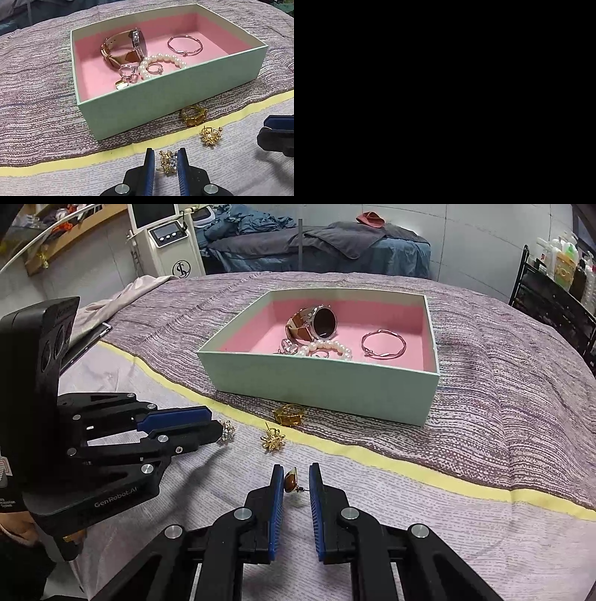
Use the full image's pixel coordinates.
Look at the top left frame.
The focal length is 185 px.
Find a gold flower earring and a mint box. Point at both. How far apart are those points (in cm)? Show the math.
Gold flower earring: pixel (210, 135), depth ≈ 15.6 cm
Mint box: pixel (165, 95), depth ≈ 15.5 cm
Offset in the image plane ≈ 5.2 cm
Depth offset = 15.6 − 15.5 = 0.1 cm
Straight-line distance = √(offset in the image plane² + depth offset²) = √(5.2² + 0.1²) = 5.2 cm
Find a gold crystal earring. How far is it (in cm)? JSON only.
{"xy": [167, 162], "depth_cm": 14.0}
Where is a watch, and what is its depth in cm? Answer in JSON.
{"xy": [126, 46], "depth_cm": 25.9}
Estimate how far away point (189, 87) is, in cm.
16.2
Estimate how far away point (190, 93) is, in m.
0.169
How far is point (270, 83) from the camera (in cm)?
20.4
